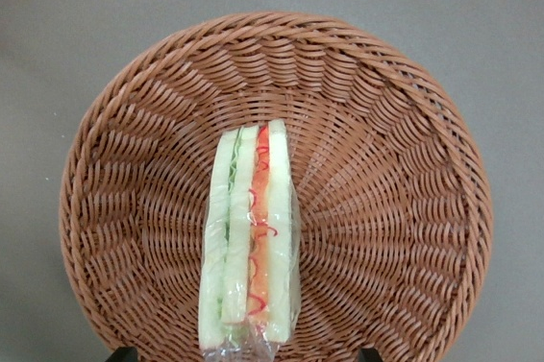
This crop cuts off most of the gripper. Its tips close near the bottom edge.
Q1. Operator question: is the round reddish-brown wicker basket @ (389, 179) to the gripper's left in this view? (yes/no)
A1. no

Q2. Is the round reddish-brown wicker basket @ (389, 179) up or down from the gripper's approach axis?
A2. up

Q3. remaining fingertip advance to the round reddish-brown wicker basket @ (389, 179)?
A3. 0.126 m

